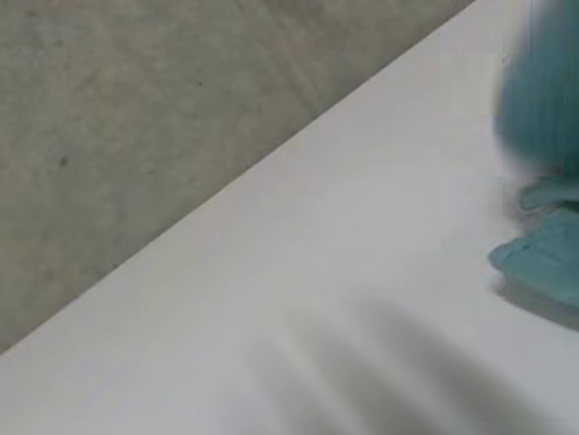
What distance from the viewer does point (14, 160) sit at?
619 mm

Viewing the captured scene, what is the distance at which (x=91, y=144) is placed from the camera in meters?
0.634

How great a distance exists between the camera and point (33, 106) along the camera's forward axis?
614mm

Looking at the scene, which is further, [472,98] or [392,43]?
[392,43]

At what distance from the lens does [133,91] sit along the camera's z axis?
2.084 ft

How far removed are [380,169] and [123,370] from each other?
21.4 cm

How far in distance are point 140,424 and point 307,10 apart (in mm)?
404

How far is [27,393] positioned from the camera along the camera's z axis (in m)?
0.539

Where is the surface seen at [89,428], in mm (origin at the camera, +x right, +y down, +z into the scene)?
(-112, 118, 439)

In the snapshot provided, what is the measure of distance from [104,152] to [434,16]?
332 mm

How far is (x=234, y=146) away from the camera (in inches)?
26.44

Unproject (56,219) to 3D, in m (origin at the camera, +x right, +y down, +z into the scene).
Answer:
(-0.194, 0.001, 0.639)

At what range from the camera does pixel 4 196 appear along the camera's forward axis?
2.045 feet

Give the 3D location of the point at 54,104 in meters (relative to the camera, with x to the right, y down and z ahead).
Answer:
(-0.192, -0.093, 0.618)

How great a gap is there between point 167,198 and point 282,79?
147 millimetres

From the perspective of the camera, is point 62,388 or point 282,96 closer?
point 62,388

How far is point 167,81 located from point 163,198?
102 millimetres

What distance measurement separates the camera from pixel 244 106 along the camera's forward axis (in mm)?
667

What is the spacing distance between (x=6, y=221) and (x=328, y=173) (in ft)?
0.886

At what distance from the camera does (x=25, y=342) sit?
63.7 cm

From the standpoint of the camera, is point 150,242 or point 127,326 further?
point 150,242
